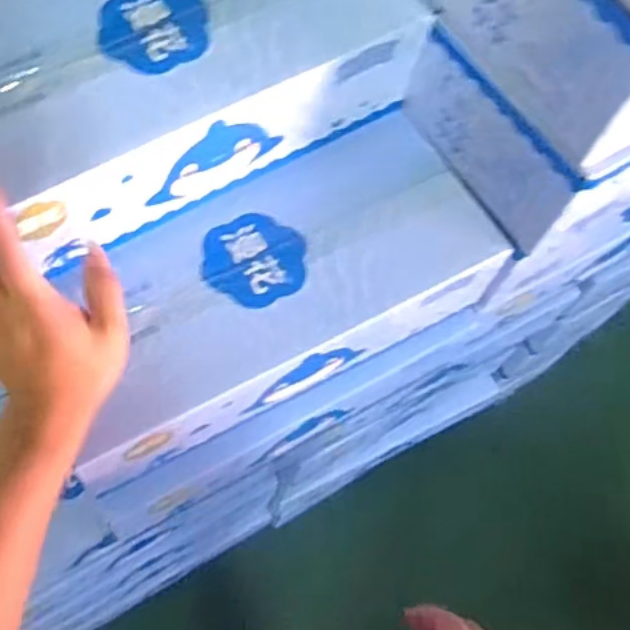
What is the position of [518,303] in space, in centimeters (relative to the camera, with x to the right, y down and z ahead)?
(21.8, -1.4, 83.7)

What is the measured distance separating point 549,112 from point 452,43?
107 millimetres

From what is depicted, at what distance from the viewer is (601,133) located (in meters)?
0.524

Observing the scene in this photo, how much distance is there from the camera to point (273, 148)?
63.7 cm

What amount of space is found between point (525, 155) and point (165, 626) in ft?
4.135

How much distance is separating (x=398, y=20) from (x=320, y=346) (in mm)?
265

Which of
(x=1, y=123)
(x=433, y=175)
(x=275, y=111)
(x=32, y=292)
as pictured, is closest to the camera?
(x=32, y=292)

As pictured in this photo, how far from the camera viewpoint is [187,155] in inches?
22.30

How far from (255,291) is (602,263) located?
0.466m

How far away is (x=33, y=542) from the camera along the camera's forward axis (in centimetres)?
45.2

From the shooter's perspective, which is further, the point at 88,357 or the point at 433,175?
the point at 433,175

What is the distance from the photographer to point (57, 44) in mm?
558

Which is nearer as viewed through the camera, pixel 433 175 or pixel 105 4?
pixel 105 4

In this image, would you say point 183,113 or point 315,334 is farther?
point 315,334

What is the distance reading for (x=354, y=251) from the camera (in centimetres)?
64.5

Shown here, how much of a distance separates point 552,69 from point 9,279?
391 mm

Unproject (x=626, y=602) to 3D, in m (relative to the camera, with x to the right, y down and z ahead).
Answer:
(0.751, 0.699, 1.922)

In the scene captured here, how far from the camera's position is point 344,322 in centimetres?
61.9

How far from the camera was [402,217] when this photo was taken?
66.3cm

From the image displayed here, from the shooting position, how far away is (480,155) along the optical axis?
25.74 inches

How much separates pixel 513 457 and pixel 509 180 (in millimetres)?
1410

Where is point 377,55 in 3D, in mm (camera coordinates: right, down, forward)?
(50, -212, 615)

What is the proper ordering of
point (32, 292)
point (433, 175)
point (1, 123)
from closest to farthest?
point (32, 292) < point (1, 123) < point (433, 175)
